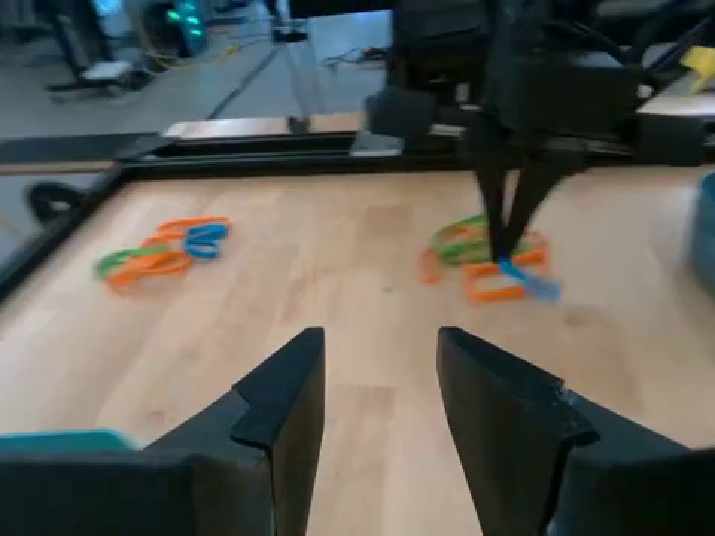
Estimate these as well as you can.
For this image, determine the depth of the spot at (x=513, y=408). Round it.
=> About 3 inches
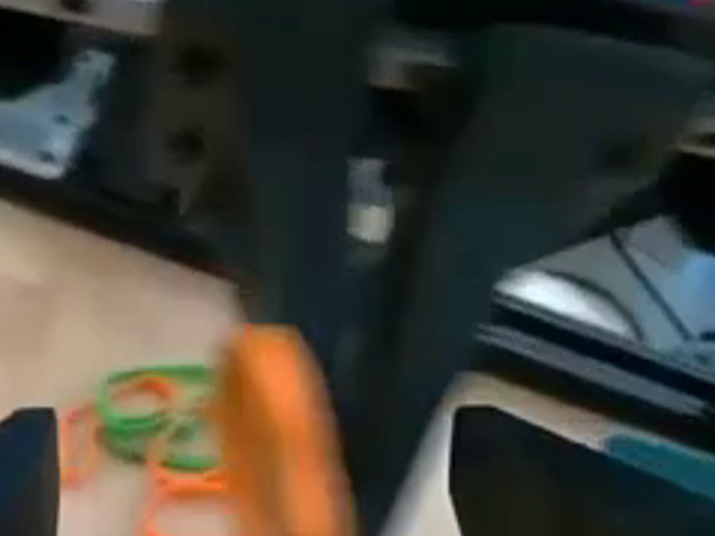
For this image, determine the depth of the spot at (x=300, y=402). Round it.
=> About 5 inches
